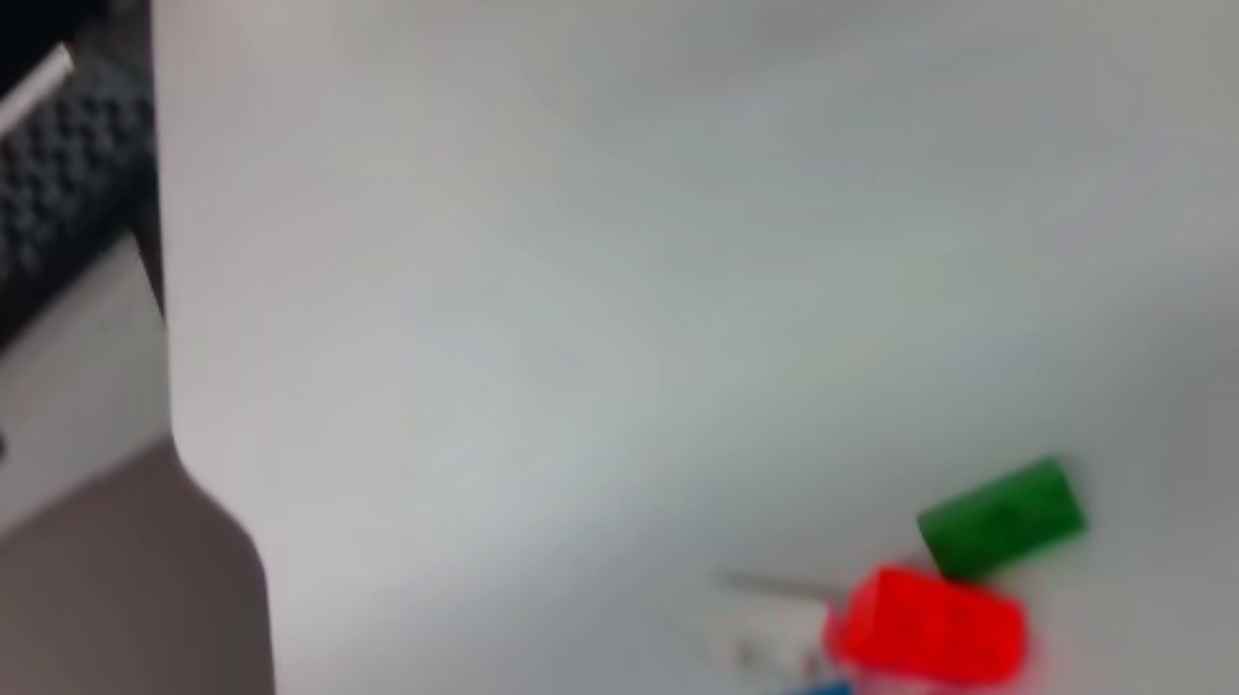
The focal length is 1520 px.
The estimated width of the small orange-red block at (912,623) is 20 millimetres.
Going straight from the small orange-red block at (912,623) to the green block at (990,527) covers 29 millimetres.
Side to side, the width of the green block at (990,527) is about 17 millimetres.
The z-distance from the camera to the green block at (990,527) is 318 millimetres.
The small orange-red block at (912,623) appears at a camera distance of 306 millimetres.
